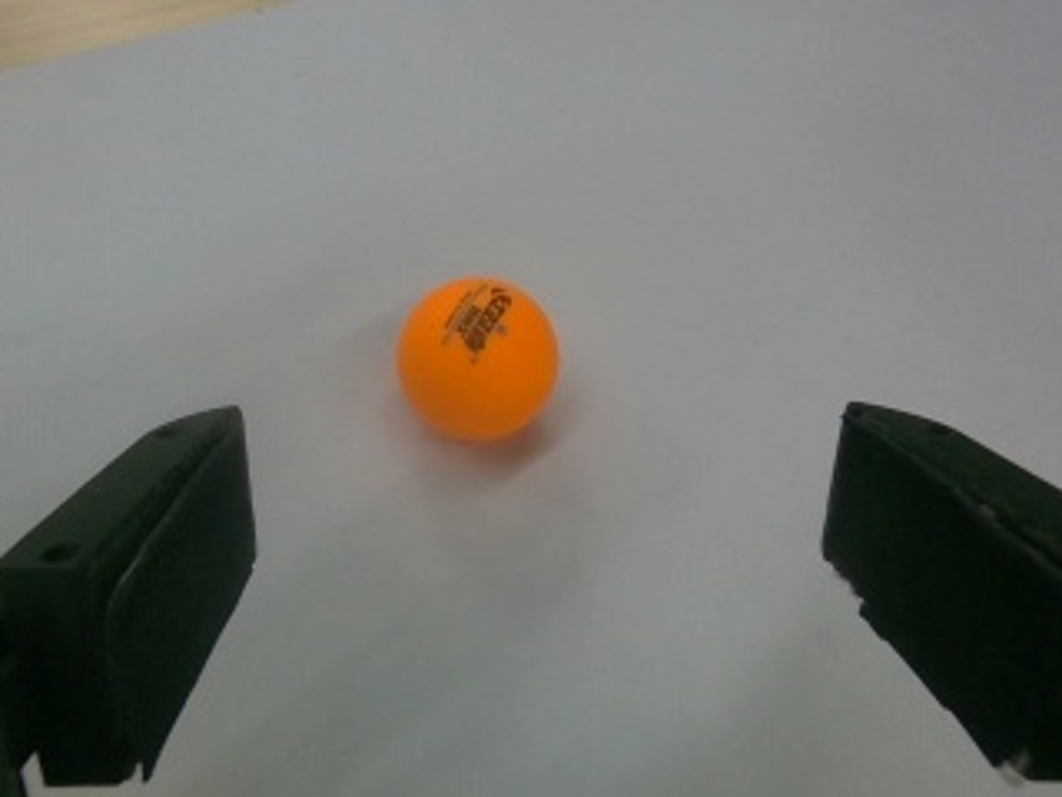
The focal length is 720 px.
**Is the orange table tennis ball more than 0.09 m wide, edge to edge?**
no

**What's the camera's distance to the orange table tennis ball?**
Along the camera's viewing axis, the orange table tennis ball is 0.161 m out.

